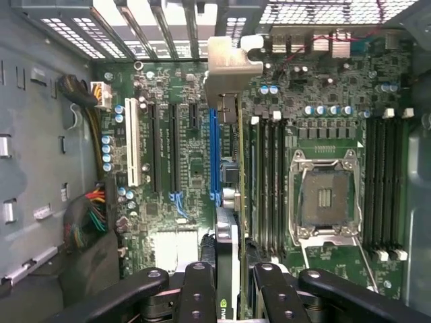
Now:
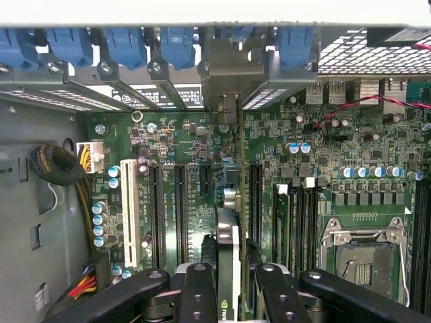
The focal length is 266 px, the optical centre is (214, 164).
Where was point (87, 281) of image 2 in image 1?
[99, 192]
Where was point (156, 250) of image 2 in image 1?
[154, 177]
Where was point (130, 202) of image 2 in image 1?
[133, 132]
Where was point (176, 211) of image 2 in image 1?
[170, 143]
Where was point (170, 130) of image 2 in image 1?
[165, 77]
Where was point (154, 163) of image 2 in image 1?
[152, 103]
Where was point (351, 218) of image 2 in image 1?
[313, 150]
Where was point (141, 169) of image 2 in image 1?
[142, 106]
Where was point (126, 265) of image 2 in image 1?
[129, 184]
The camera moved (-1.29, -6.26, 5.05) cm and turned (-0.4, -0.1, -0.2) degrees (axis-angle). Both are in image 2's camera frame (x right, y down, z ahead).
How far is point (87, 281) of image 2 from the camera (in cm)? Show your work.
Same point in image 1: (99, 192)
Lens distortion: small
With the camera's turn undone = (99, 192) rotated by (0.4, 0.1, 0.2) degrees = (100, 190)
Parallax in y = 190 - 281 = -91 px
Pixels from centre = 190 - 164 = 26 px
Depth = (focal length · move down - pixels from centre · move ahead) / parallax = (266 · (-6.26) - 26 · 5.05) / (-91) = (-1665.16 - 131.3) / (-91) = -1796.46 / (-91) = 19.7 cm
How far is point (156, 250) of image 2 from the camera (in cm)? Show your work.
Same point in image 1: (154, 177)
Lens distortion: small
With the camera's turn undone = (154, 177) rotated by (0.4, 0.1, 0.2) degrees = (154, 175)
Parallax in y = 175 - 250 = -75 px
Pixels from centre = 175 - 164 = 11 px
Depth = (focal length · move down - pixels from centre · move ahead) / parallax = (266 · (-6.26) - 11 · 5.05) / (-75) = (-1665.16 - 55.55) / (-75) = -1720.71 / (-75) = 22.9 cm
